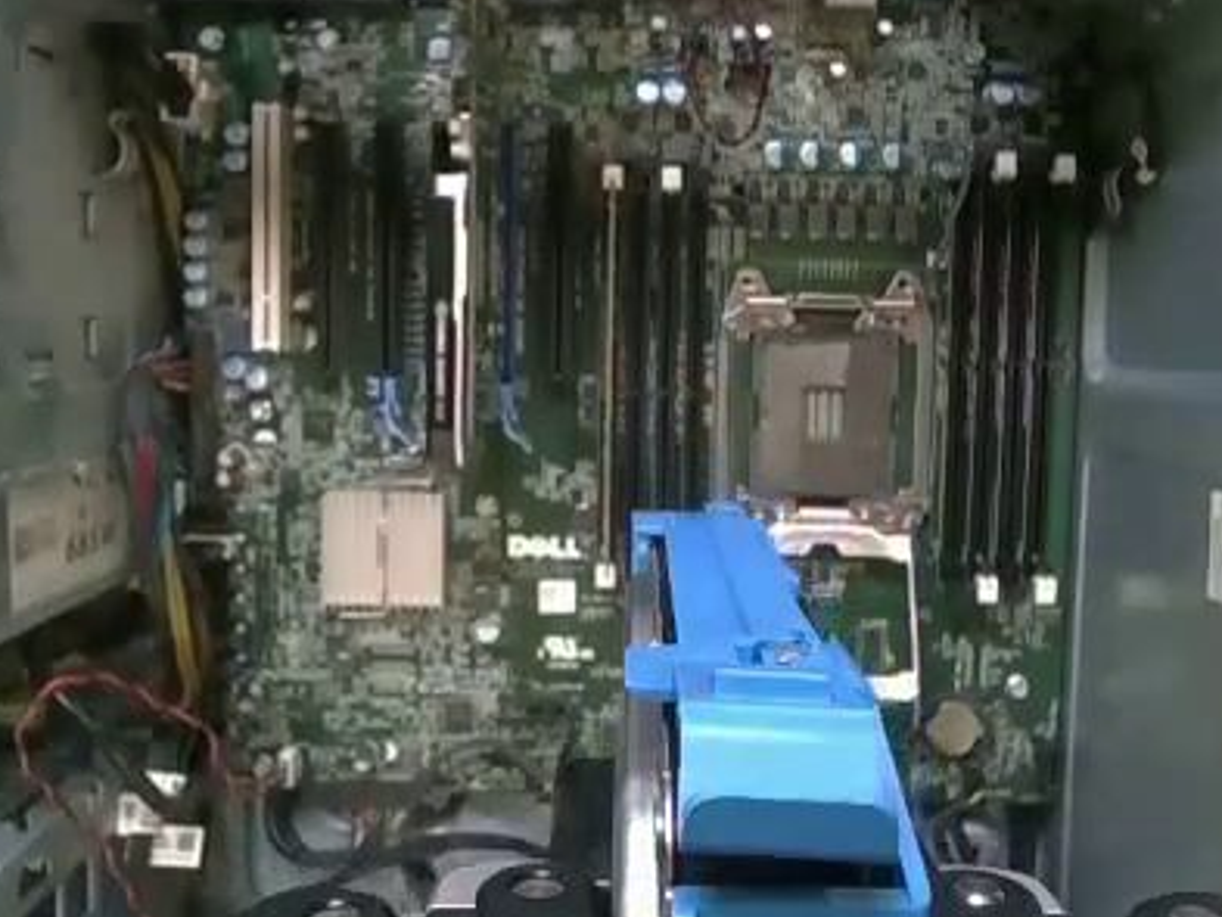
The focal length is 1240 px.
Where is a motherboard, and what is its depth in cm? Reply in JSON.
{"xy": [539, 278], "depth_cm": 44.1}
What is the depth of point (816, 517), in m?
0.445
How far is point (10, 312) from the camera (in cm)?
34.0
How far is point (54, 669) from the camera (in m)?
0.412
